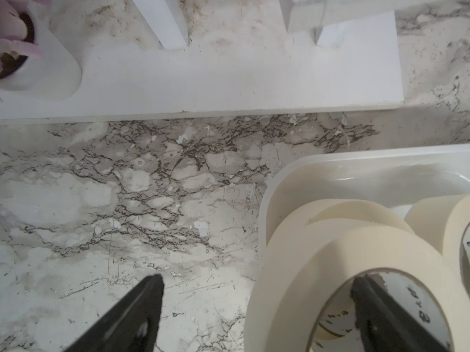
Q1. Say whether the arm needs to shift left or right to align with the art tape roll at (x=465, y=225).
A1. Right

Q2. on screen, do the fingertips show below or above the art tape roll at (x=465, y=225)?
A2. Below

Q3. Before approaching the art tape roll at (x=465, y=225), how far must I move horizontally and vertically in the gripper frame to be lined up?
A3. 6.2in to the right, 1.4in down

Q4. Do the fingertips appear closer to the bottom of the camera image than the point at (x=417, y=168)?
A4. Yes

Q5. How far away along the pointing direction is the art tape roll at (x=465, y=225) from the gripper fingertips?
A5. Approximately 2.8in

